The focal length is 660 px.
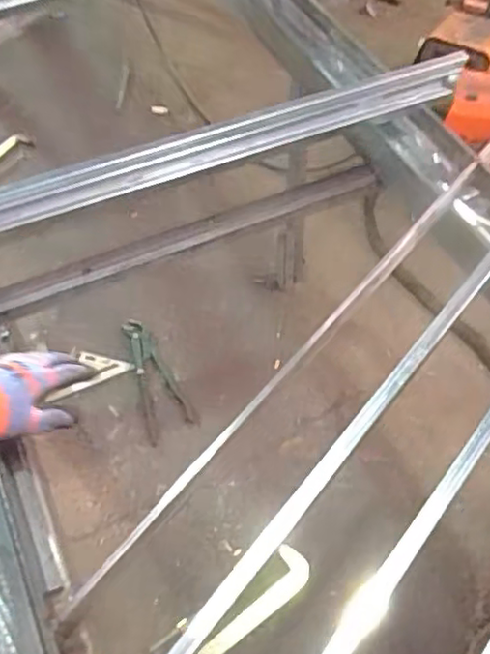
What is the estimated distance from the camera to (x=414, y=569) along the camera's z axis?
4.551ft

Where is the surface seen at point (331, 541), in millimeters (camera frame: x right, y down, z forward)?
(190, 470, 1401)

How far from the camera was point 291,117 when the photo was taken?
974 mm

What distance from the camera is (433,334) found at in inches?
30.93

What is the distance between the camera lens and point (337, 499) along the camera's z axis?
1.466 meters

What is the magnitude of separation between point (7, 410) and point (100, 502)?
88.5 centimetres

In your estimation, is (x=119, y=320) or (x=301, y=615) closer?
(x=301, y=615)

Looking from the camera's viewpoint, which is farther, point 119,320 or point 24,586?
point 119,320

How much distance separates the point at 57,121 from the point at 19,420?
2.020 metres

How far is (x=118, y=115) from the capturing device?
240.2 cm

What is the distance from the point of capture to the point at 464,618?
1.297 metres

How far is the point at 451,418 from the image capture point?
5.458 feet

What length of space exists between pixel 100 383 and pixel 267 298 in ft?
1.646

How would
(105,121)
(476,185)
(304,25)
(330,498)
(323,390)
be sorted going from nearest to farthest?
(476,185), (304,25), (330,498), (323,390), (105,121)

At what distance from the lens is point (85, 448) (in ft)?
5.070

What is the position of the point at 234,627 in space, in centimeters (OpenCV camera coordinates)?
(-2.2, 62.3, 131.0)

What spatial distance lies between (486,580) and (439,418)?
44.3 cm

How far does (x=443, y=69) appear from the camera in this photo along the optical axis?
40.66 inches

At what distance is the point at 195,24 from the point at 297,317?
4.298ft

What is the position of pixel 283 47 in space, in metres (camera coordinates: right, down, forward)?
(0.074, -0.526, 1.330)

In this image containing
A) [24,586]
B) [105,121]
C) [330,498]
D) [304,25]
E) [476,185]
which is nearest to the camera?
[24,586]

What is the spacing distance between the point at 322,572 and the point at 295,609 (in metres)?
0.097

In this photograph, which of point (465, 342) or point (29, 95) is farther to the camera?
point (29, 95)
